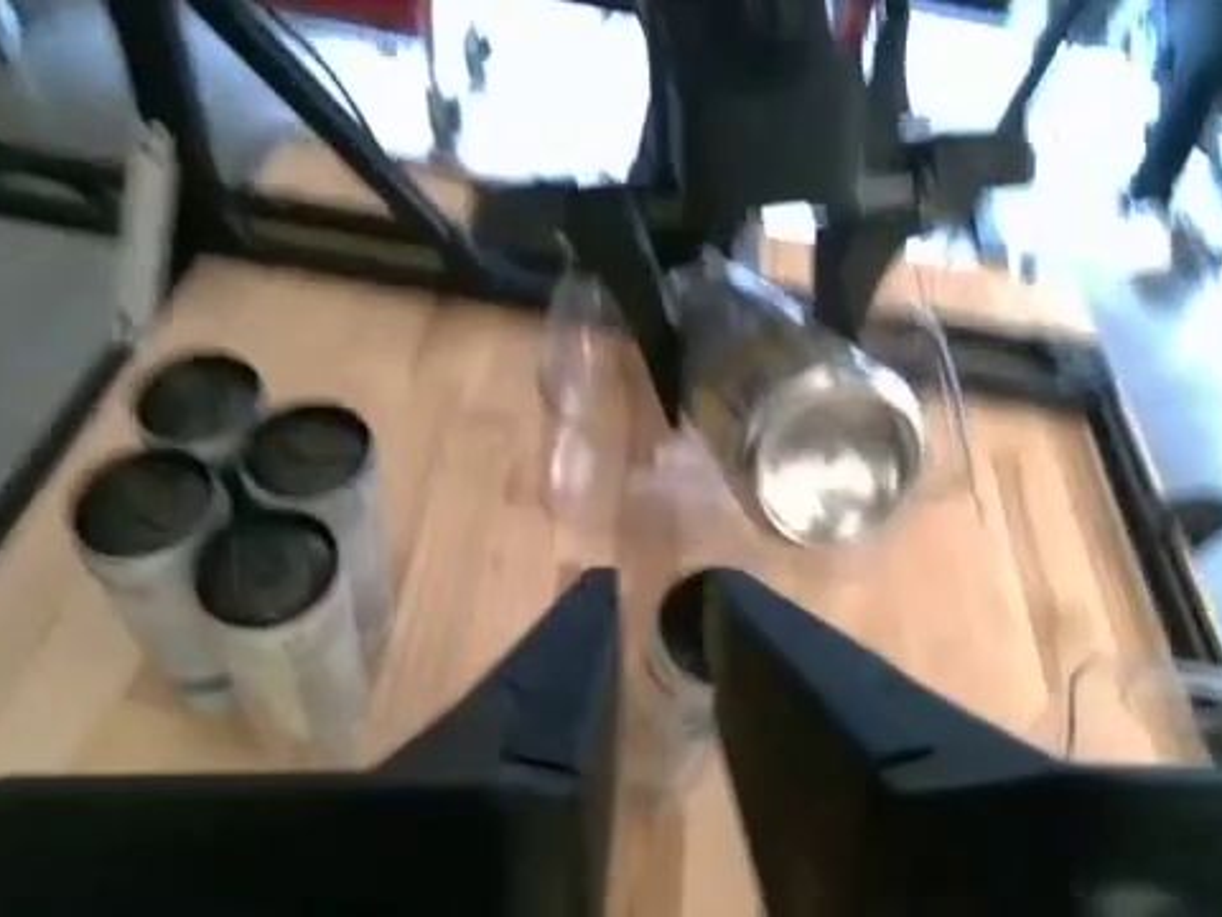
(1) Width across the soda can at [199, 406], please. Give it in centimeters. Reply in plain English.
Solution: It measures about 5.4 centimetres.
(2) How far does the camera sit from the soda can at [199, 406] in centimeters? Reply in plain English.
Solution: Around 35.9 centimetres.
